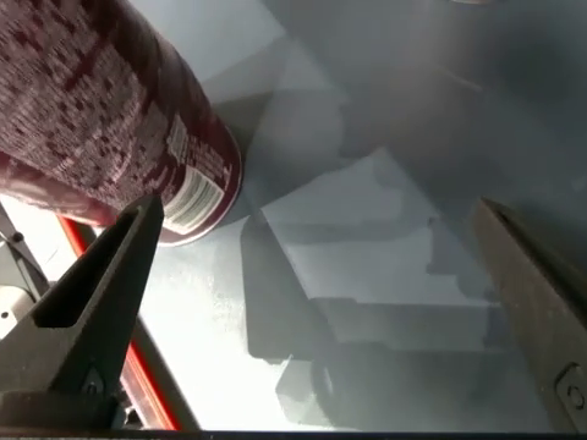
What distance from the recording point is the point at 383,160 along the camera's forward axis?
0.180 metres

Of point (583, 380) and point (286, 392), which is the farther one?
point (286, 392)

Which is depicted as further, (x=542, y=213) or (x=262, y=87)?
(x=262, y=87)

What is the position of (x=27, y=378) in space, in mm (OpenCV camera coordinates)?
(-43, 26, 64)

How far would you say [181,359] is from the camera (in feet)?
0.575

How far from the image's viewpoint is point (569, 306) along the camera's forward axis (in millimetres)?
79

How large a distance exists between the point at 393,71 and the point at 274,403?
6.24 inches

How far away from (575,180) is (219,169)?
0.151m

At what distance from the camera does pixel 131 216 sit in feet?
0.357

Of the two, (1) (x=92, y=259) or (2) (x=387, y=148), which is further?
(2) (x=387, y=148)

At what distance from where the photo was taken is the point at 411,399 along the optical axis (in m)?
0.159

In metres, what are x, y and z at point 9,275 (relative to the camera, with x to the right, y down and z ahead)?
(-0.265, 0.052, 0.368)

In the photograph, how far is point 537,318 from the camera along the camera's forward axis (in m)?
0.089

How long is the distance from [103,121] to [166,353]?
4.50 inches

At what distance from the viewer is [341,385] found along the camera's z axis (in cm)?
16.4

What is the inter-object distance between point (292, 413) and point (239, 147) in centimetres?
12.2

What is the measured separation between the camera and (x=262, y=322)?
0.570 feet

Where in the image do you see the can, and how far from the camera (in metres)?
(61, 110), 0.088 metres
